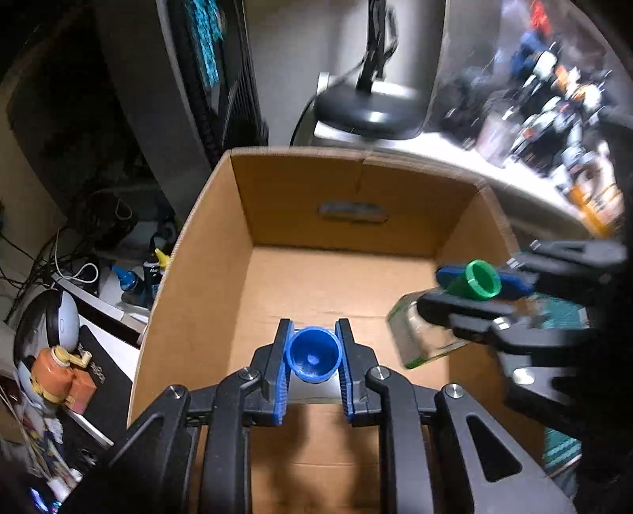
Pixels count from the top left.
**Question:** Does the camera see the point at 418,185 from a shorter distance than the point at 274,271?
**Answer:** yes

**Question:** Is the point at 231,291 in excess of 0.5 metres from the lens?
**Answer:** no

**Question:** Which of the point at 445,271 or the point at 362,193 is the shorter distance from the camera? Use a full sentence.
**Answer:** Between the point at 362,193 and the point at 445,271, the nearer to the camera turns out to be the point at 445,271.

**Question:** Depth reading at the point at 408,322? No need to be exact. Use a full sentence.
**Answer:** Measured from the camera, the point at 408,322 is 0.13 metres away.

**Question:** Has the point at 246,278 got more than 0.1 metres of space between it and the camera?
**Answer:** yes

